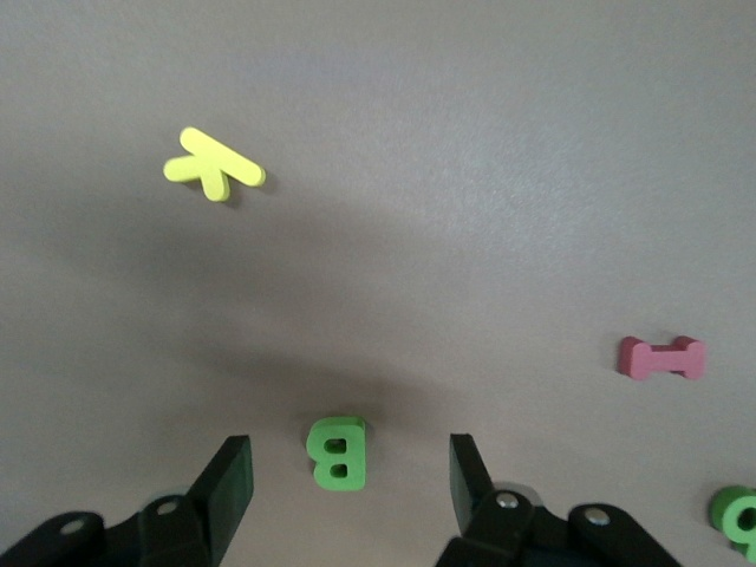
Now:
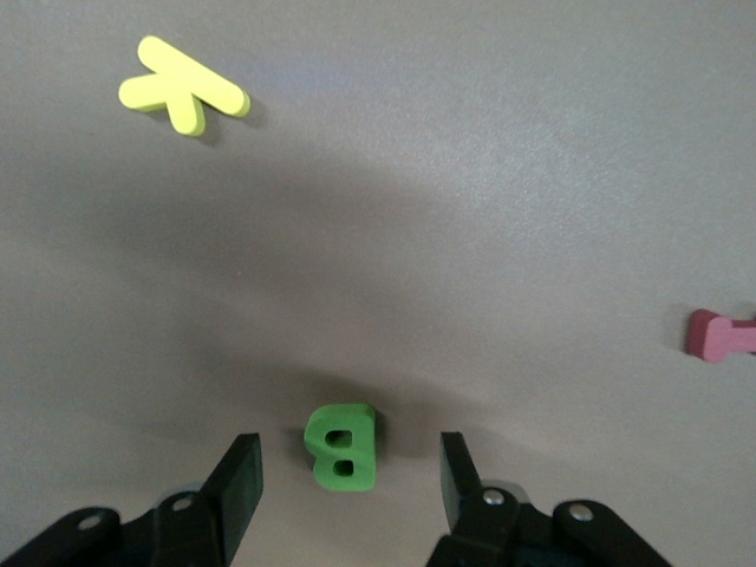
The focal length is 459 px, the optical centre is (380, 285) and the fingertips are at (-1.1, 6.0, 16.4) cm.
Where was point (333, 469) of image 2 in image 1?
[330, 472]
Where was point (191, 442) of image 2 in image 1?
[199, 435]
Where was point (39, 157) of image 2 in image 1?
[96, 216]
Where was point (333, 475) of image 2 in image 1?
[330, 477]
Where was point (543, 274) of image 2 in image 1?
[501, 309]
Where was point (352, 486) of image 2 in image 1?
[346, 486]
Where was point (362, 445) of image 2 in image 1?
[354, 452]
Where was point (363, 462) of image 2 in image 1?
[355, 466]
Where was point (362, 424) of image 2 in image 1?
[355, 433]
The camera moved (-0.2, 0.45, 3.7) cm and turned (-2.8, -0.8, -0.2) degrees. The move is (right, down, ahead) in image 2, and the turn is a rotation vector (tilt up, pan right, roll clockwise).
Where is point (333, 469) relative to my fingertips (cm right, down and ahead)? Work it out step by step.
In image 1: (330, 472)
Lens distortion: small
With the camera's turn undone = (330, 472) rotated by (2.8, 0.8, 0.2) degrees = (337, 446)
Disparity in y = 446 - 469 = -23 px
Pixels from centre = 446 - 285 = 161 px
Depth = (focal length × move down - pixels from centre × move ahead) / disparity = (459 × 0.45 - 161 × 3.7) / (-23) = (206.55 - 595.7) / (-23) = -389.15 / (-23) = 16.9 cm
Right of the camera = (x - centre x) × depth / focal length = (333 - 380) × 16.9 / 459 = -1.7 cm
Down from the camera = (y - centre y) × depth / focal length = (469 - 285) × 16.9 / 459 = 6.8 cm
From the fingertips = (right, down, depth) - fingertips = (-1.7, 6.8, 16.9) - (-1.1, 6.0, 16.4) = (-0.6, 0.8, 0.5) cm
Would closing now pinch that exact spot? yes
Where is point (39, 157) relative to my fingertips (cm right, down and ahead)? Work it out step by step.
In image 1: (96, 216)
Lens distortion: small
With the camera's turn undone = (96, 216) rotated by (2.8, 0.8, 0.2) degrees = (103, 193)
Disparity in x = 103 - 39 = 64 px
Pixels from centre = 103 - 380 = -277 px
Depth = (focal length × move right - pixels from centre × move ahead) / disparity = (459 × (-0.2) - (-277) × 3.7) / 64 = (-91.8 - (-1024.9)) / 64 = 933.1 / 64 = 14.6 cm
Right of the camera = (x - centre x) × depth / focal length = (39 - 380) × 14.6 / 459 = -10.8 cm
Down from the camera = (y - centre y) × depth / focal length = (157 - 285) × 14.6 / 459 = -4.1 cm
From the fingertips = (right, down, depth) - fingertips = (-10.8, -4.1, 14.6) - (-1.1, 6.0, 16.4) = (-9.7, -10.1, -1.8) cm
Would closing now pinch that exact spot? no
